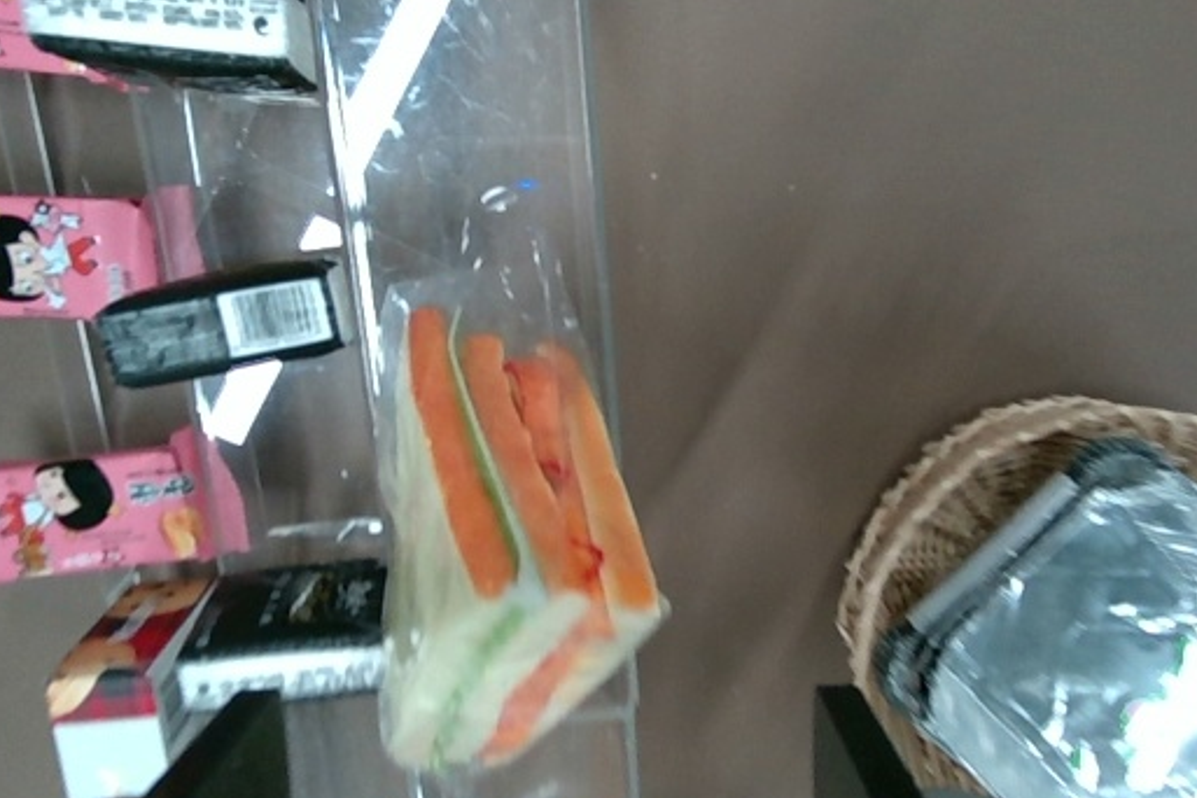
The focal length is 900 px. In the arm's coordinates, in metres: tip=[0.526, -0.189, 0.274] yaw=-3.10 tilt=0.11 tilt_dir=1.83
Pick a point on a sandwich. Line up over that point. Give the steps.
Sandwich: at (512, 535)
Going straight down, the gripper lands at: (564, 613)
Offset right in the picture: about -0.011 m
Offset up in the picture: about 0.012 m
Picture right, in the arm's axes = (cos(yaw), sin(yaw)) = (cos(-3.10), sin(-3.10)) = (-0.999, -0.042)
Picture up, in the arm's axes = (-sin(yaw), cos(yaw)) = (0.042, -0.999)
Move = offset right * picture right + offset up * picture up = -0.011 * (-0.999, -0.042) + 0.012 * (0.042, -0.999) = (0.011, -0.012) m
New position = tip + move = (0.526, -0.189) + (0.011, -0.012) = (0.537, -0.201) m
Distance to move = sqrt(0.011^2 + (-0.012)^2) = 0.016 m
Lined up before moving (within 0.02 m)? 0.016 < 0.02, so yes
